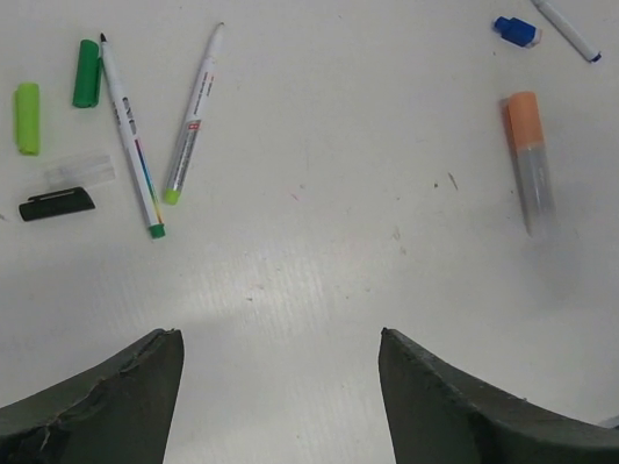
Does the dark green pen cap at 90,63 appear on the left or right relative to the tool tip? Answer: left
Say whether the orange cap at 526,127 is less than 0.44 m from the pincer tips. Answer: yes
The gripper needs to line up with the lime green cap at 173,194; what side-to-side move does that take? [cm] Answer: 7.0 cm left
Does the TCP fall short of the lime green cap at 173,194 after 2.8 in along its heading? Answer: yes
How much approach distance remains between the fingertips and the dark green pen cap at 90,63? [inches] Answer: ~8.0 in
